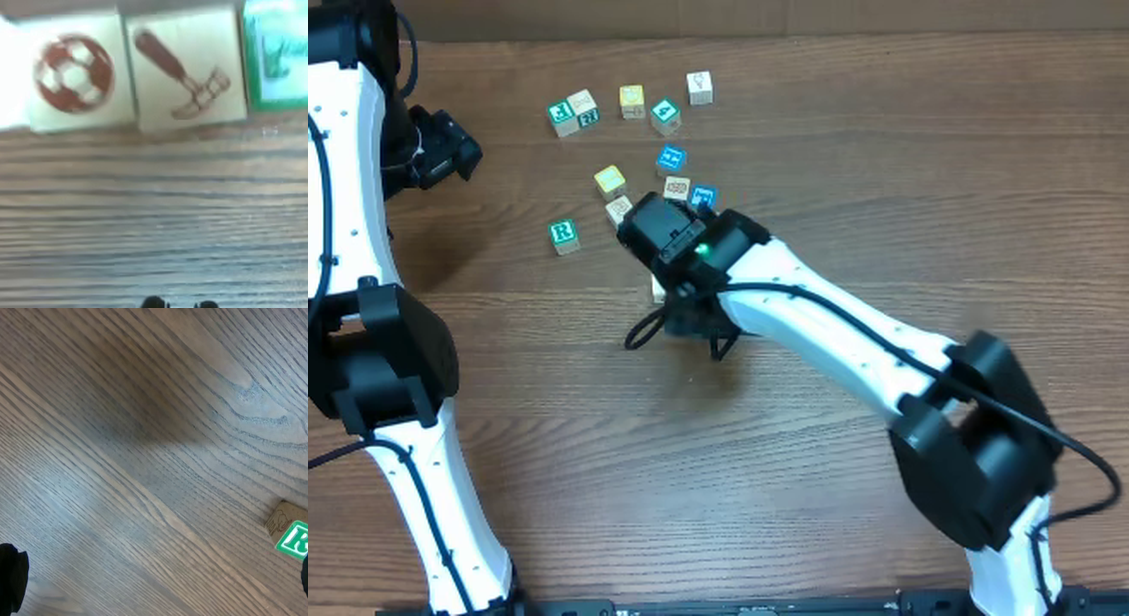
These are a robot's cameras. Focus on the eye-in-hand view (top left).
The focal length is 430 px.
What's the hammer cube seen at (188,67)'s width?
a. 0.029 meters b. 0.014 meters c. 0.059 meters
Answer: a
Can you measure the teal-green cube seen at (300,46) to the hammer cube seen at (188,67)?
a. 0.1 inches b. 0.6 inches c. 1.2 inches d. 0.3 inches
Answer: c
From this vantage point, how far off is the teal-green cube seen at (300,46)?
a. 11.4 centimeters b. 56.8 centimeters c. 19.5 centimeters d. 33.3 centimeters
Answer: a
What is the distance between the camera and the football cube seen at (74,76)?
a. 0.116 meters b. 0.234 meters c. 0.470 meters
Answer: a
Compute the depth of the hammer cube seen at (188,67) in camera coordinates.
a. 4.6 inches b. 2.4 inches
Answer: a
